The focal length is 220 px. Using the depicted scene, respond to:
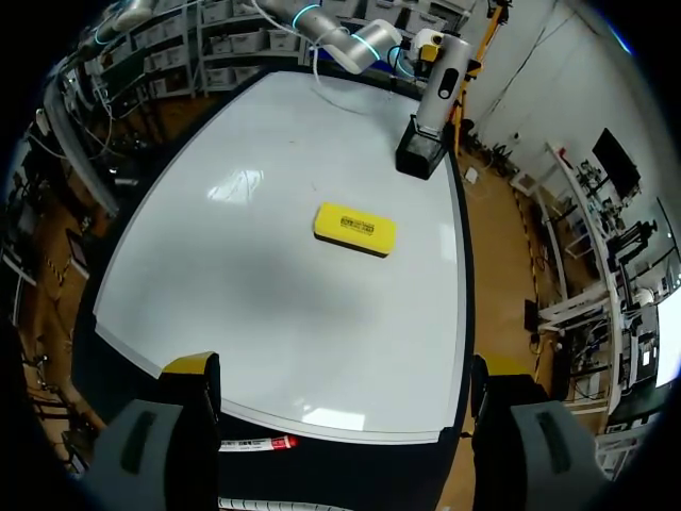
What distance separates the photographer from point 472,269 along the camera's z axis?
34.0cm

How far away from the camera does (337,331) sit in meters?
0.262

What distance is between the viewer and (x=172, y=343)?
0.687ft

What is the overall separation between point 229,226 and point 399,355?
0.293m

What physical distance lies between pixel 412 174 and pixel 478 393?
40.8 cm

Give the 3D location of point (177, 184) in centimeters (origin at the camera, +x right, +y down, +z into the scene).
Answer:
(-30.4, -13.6, 30.3)

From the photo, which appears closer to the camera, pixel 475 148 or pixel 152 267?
pixel 152 267

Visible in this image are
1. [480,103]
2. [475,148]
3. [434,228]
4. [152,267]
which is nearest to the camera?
[152,267]

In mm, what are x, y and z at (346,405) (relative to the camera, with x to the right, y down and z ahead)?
(0, 170, 225)

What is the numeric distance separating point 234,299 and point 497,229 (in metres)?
1.962

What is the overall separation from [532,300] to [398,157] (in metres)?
1.794

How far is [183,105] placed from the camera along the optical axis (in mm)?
1586

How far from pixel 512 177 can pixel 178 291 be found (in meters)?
3.052

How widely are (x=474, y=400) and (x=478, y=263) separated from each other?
1.572 meters

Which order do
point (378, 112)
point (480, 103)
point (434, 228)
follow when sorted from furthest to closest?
point (480, 103) → point (378, 112) → point (434, 228)

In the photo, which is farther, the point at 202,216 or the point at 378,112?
the point at 378,112

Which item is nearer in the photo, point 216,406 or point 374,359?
point 216,406

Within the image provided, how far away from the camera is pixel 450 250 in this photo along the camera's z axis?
0.346 m

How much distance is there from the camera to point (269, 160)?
35.7 centimetres

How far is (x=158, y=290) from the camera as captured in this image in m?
0.230

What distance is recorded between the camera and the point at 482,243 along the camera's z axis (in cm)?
146.1

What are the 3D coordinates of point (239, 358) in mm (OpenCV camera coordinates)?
(-125, 115, 225)

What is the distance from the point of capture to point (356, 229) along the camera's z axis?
296 millimetres
